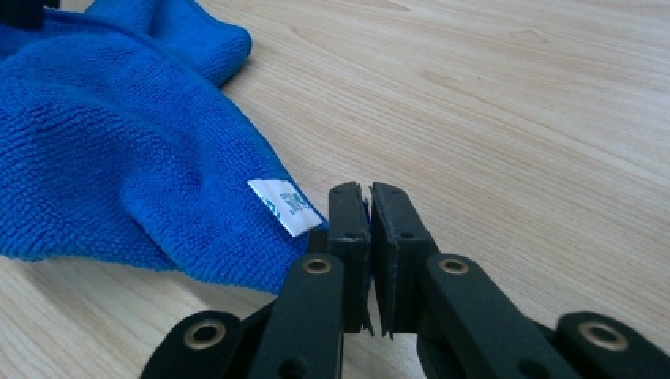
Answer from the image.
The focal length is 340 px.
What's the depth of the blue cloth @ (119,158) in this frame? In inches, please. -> 4.5 in.
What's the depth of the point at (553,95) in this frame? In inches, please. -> 6.7 in.
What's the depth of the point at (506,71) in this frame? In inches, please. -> 7.2 in.
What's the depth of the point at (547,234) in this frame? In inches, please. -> 5.1 in.
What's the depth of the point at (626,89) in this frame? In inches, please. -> 6.6 in.
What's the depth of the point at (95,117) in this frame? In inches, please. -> 4.2 in.
